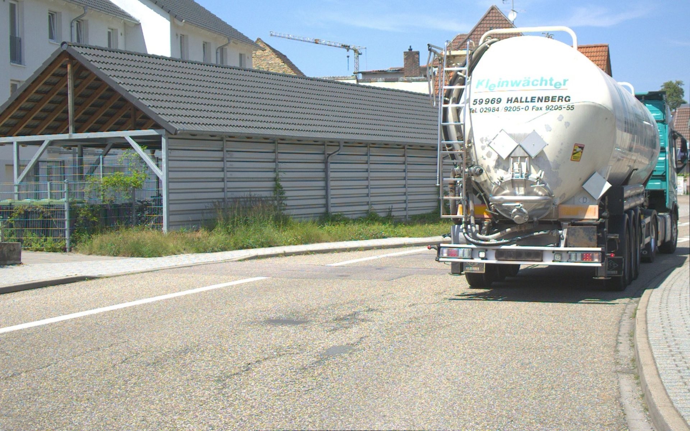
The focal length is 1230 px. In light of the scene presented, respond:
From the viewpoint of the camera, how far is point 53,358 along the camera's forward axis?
1131cm

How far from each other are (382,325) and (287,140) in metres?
18.7

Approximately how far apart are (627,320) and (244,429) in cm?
805

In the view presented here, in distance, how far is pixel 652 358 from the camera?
35.6 ft

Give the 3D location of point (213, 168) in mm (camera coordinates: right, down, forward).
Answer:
(-3113, -1006, 29638)

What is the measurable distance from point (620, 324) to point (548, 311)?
1684mm

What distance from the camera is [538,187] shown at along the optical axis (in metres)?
16.7

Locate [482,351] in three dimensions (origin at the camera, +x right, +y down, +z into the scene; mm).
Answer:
(1364, 1366, 12025)

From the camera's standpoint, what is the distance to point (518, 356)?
11.6 meters

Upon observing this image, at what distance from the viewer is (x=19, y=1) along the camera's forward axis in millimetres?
41659

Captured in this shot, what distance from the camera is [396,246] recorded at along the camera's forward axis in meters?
30.9

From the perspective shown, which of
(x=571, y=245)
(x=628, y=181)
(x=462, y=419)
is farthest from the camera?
(x=628, y=181)

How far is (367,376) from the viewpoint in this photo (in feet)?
34.1

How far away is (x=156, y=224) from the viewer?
91.6 feet

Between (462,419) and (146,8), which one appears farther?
(146,8)

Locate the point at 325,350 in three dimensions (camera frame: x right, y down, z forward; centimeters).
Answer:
(-17, 135, 1206)

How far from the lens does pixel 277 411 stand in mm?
8722

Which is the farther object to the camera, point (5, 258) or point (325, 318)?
point (5, 258)

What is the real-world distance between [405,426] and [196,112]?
2179 cm

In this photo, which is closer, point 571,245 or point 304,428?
point 304,428

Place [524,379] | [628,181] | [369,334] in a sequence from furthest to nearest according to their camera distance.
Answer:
[628,181] > [369,334] > [524,379]

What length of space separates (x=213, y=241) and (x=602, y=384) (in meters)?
18.3

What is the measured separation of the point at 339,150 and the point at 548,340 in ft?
74.1
